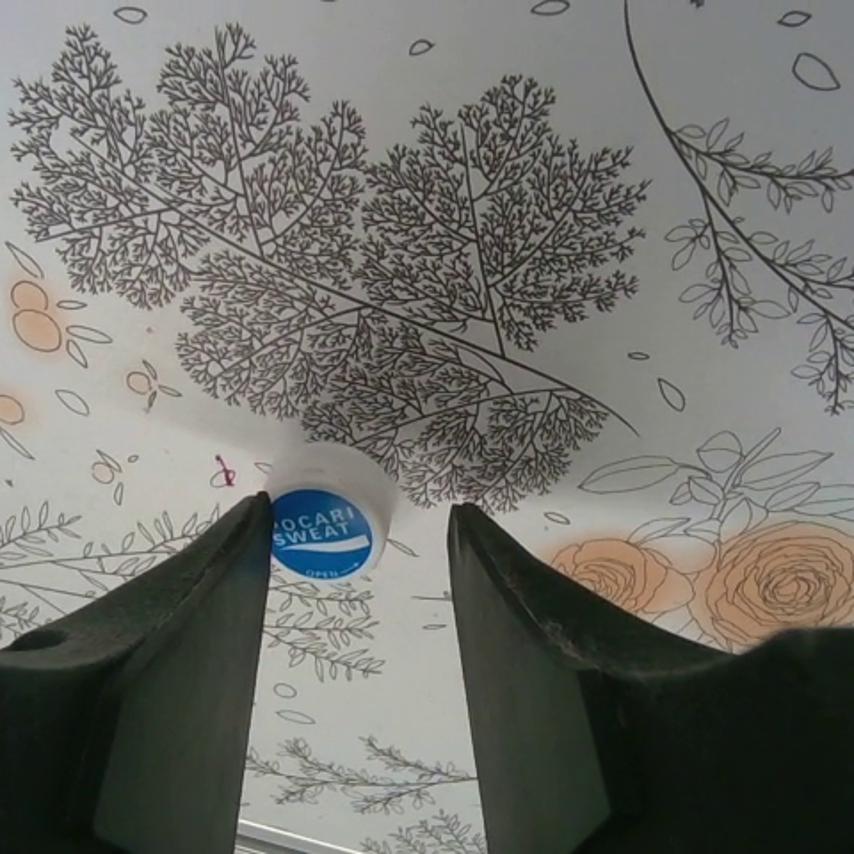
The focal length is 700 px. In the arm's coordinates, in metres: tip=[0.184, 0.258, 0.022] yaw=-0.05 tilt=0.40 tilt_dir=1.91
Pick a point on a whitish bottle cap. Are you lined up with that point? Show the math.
Whitish bottle cap: pixel (333, 497)
Where the gripper would land: (358, 514)
Error right in the picture ≈ -0.004 m
Error up in the picture ≈ 0.006 m
Picture right, in the arm's axes = (cos(yaw), sin(yaw)) = (cos(-0.05), sin(-0.05)) = (0.999, -0.050)
Picture up, in the arm's axes = (-sin(yaw), cos(yaw)) = (0.050, 0.999)
Move = error right · picture right + error up · picture up = -0.004 · (0.999, -0.050) + 0.006 · (0.050, 0.999) = (-0.004, 0.006) m
Target = tip + move = (0.184, 0.258) + (-0.004, 0.006) = (0.180, 0.264) m
Length of the move = √((-0.004)² + 0.006²) = 0.007 m
Lined up (within 0.02 m)? 0.007 < 0.02, so yes
